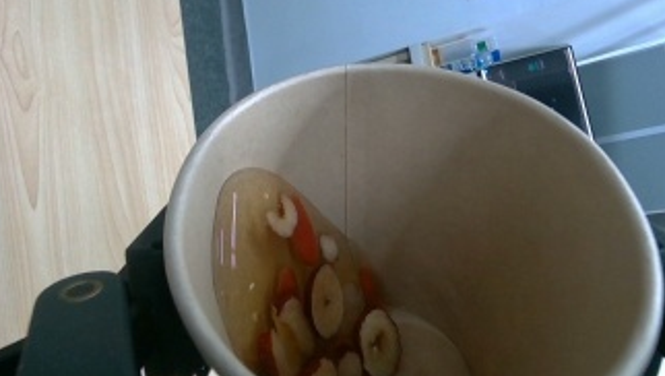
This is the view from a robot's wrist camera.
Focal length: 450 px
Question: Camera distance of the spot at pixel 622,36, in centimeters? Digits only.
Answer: 161.3

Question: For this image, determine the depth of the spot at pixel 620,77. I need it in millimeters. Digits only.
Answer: 1784

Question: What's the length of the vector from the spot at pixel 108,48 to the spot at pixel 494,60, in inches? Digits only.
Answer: 54.9

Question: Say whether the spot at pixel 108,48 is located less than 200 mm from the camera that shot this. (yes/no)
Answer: no

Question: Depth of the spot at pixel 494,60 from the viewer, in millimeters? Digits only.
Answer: 1528

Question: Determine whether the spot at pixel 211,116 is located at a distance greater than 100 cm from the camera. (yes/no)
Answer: yes

